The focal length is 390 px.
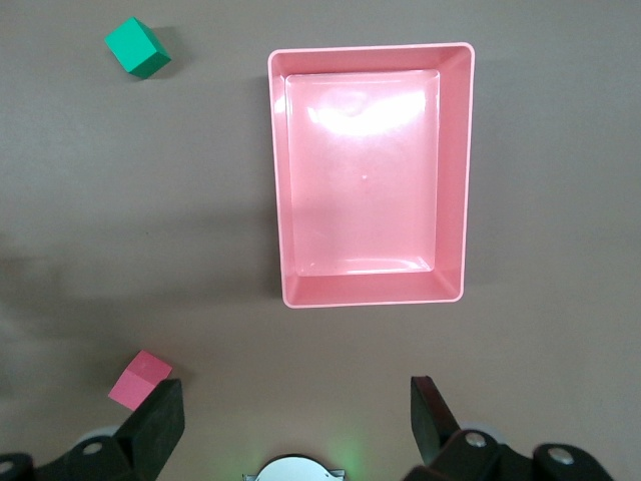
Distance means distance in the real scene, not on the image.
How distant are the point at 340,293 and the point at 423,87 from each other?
1.022 feet

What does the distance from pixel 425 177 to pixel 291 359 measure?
36.4 centimetres

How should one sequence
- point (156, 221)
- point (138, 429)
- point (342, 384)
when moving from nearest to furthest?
point (138, 429)
point (156, 221)
point (342, 384)

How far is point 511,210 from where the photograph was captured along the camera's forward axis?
0.587 metres

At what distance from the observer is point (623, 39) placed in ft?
1.725

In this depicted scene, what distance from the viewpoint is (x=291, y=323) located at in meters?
0.635

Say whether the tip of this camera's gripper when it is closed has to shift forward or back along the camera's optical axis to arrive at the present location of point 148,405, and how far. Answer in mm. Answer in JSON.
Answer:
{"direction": "back", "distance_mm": 38}

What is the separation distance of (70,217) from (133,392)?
11.30 inches

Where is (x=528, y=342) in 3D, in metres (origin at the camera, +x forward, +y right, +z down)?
(0.643, 0.343, 0.167)

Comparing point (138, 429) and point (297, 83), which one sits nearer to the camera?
point (138, 429)

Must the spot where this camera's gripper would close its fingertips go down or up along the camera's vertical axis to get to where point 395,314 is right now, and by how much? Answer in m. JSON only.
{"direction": "down", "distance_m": 0.058}

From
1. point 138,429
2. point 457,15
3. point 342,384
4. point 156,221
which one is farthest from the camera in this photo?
point 342,384

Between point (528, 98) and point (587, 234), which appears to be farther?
point (587, 234)

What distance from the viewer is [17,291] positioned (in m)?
0.622

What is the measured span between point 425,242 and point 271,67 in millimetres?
334

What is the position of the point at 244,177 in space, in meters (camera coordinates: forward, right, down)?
(0.576, -0.116, -0.095)

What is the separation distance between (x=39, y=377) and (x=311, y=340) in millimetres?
476

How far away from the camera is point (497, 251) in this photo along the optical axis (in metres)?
0.603

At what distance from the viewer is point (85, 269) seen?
61.2 centimetres

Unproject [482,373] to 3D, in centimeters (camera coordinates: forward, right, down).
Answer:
(65.8, 27.2, 22.4)

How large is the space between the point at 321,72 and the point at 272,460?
658 mm

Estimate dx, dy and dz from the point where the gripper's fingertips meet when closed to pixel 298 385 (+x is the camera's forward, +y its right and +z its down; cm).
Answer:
(50.0, -3.0, 18.6)

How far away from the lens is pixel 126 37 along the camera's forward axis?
0.482 metres

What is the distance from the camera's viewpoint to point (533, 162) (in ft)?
1.866

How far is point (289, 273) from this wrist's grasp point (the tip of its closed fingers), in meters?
0.391

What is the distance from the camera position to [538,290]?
0.619 meters

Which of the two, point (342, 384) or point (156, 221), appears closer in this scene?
point (156, 221)
